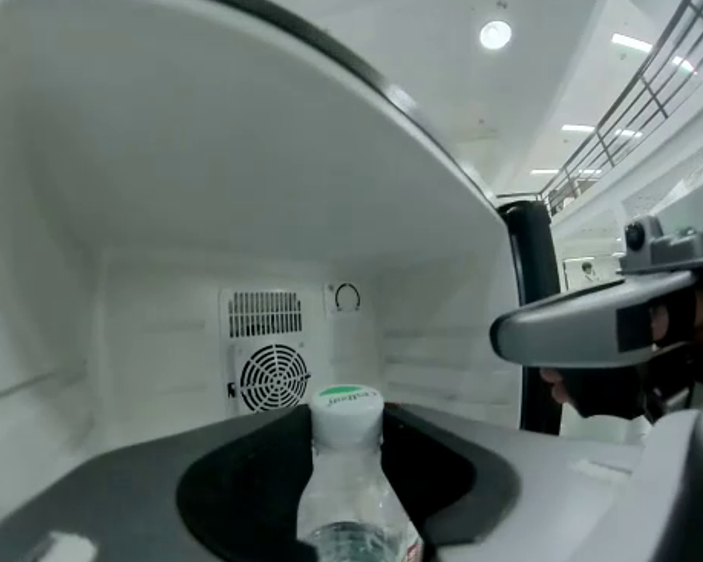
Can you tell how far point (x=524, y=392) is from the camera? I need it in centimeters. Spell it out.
Twenty-one centimetres.

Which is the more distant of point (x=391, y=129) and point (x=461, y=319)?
Point (x=461, y=319).

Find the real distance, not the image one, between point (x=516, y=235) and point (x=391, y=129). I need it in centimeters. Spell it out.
Twenty-two centimetres.

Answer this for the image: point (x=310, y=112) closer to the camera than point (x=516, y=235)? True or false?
True.

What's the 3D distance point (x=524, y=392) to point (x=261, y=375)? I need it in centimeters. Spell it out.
Twenty-nine centimetres.

